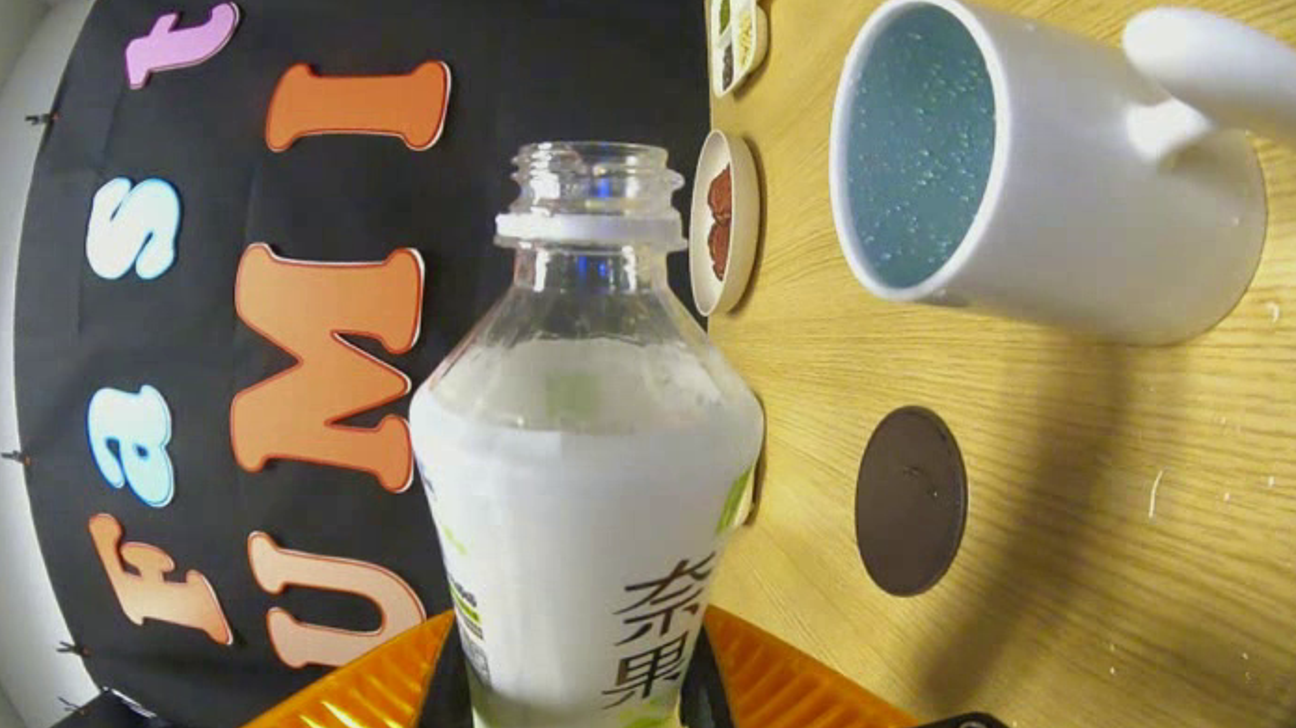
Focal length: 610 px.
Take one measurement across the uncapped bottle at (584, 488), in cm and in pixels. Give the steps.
Actual size ≈ 5.4 cm
Endpoints: (433, 518), (762, 454)
Apparent size = √((762 − 433)² + (518 − 454)²) = 335 px
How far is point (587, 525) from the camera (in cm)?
8.5
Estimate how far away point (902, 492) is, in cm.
25.5
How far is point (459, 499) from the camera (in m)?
0.091
